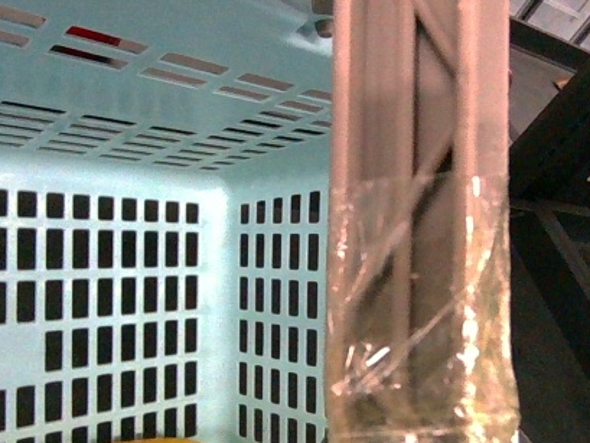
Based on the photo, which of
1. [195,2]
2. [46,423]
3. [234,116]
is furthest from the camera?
[46,423]

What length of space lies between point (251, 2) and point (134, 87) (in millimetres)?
76

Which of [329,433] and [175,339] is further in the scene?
[175,339]

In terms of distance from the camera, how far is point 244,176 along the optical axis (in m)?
0.35

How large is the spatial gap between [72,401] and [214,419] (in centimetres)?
8.4

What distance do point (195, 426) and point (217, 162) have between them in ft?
0.53

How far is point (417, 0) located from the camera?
0.07 m

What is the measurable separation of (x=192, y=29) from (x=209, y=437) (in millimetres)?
268

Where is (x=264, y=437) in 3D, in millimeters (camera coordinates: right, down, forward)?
(-18, 131, 344)

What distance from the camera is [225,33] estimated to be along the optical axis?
6.66 inches

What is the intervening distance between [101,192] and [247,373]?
134mm

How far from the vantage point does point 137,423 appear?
13.22 inches

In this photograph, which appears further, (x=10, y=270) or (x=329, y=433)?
(x=10, y=270)

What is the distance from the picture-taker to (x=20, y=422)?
1.020 ft

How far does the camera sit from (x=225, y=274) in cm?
36.8

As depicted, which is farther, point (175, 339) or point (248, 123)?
point (175, 339)

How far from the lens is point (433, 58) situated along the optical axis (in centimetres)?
7.0

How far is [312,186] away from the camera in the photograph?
0.31 metres

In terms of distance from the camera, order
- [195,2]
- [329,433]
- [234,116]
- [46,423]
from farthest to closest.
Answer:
[46,423] → [234,116] → [195,2] → [329,433]

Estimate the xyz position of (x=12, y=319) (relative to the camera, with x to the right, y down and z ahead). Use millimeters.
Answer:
(-143, 50, 305)

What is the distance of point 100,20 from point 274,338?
215mm

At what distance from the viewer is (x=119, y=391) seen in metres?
0.33

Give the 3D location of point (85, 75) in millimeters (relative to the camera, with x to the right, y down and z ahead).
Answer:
(-69, -48, 202)
